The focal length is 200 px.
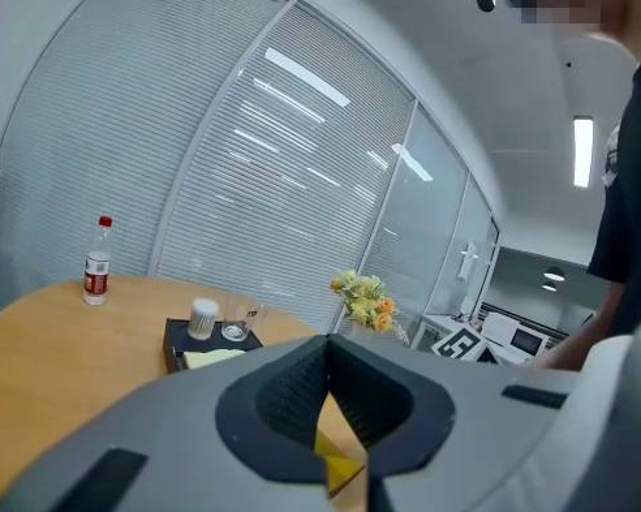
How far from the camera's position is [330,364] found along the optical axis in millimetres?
102

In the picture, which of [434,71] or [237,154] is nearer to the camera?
[237,154]

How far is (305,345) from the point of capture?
9.6cm

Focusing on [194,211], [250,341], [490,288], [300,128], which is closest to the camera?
[250,341]

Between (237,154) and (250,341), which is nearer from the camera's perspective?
(250,341)

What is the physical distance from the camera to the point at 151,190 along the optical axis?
643 mm

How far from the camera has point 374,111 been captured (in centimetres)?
101.0

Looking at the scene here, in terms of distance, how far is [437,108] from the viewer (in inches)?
50.28

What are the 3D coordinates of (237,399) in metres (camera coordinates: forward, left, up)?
(0.051, 0.024, -0.044)

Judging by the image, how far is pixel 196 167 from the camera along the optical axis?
2.300 feet

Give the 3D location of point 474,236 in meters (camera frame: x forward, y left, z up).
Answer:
(2.102, -1.953, 0.202)

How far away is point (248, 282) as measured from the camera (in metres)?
0.95

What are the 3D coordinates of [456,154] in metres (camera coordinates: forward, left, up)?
(1.532, -1.343, 0.964)

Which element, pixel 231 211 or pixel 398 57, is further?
pixel 398 57

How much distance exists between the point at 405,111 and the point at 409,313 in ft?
5.60

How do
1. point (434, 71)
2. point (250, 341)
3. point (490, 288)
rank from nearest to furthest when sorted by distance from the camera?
point (250, 341)
point (434, 71)
point (490, 288)

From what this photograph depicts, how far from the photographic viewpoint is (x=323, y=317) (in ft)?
4.10

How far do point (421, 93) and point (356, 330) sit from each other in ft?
5.85

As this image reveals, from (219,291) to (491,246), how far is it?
3.75 m

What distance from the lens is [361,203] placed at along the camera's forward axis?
3.752ft

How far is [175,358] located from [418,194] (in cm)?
163.1

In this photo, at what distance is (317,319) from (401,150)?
127.2 cm

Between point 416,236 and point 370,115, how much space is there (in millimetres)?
971
